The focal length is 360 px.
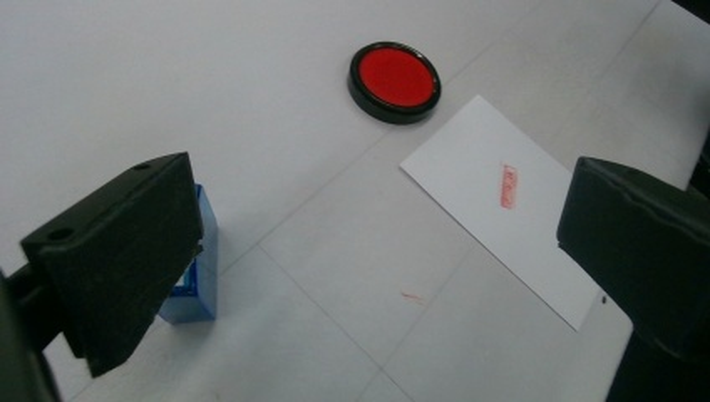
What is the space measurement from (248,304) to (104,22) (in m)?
0.212

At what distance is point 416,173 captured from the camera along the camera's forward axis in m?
0.240

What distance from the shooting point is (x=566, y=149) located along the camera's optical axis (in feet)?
0.934

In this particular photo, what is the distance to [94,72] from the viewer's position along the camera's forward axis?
221 millimetres

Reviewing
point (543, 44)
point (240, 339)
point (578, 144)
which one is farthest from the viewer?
point (543, 44)

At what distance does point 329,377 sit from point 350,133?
0.148 m

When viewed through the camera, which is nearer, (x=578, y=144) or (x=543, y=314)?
(x=543, y=314)

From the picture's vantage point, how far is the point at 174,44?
0.244m

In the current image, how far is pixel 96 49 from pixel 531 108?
1.041 ft

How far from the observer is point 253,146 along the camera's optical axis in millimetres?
223

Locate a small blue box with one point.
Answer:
(200, 258)

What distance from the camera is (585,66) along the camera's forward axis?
340 millimetres

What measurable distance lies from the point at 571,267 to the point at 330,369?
169 mm

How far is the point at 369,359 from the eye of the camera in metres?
0.184

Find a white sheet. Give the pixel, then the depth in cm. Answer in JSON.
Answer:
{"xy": [503, 226], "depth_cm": 23.8}

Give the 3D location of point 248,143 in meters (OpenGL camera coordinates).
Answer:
(-0.065, 0.036, -0.224)

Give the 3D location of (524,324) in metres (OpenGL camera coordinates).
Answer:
(0.100, -0.072, -0.212)

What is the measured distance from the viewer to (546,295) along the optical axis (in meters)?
0.223

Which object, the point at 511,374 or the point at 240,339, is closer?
the point at 240,339
